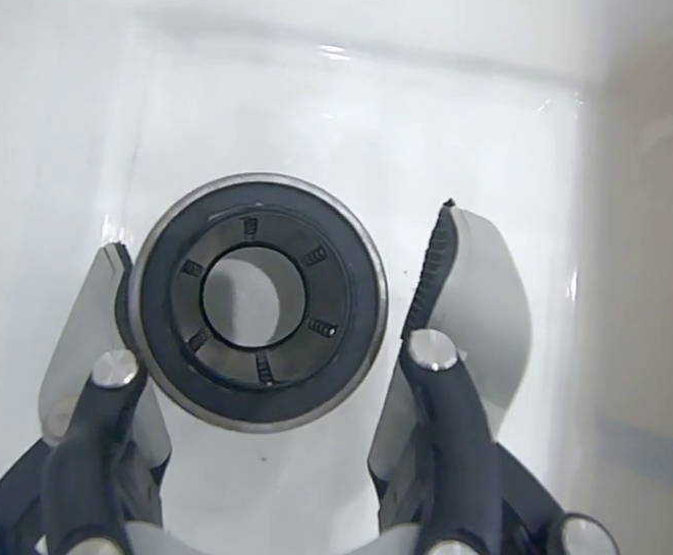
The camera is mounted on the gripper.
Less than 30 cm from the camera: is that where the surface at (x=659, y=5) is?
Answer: yep
